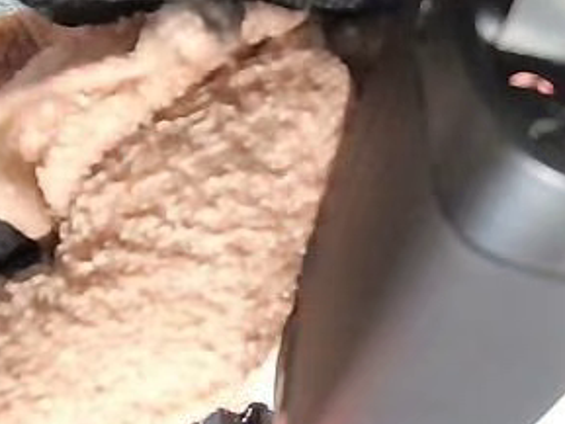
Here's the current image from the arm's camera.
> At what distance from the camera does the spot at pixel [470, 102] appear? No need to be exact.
The spot at pixel [470, 102] sits about 0.06 metres away.
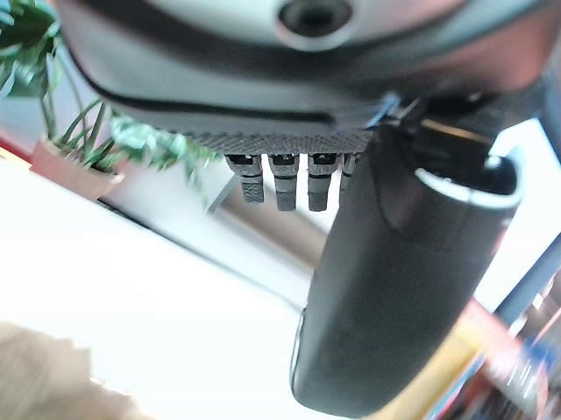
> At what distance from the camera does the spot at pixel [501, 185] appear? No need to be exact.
The spot at pixel [501, 185] sits about 0.06 metres away.
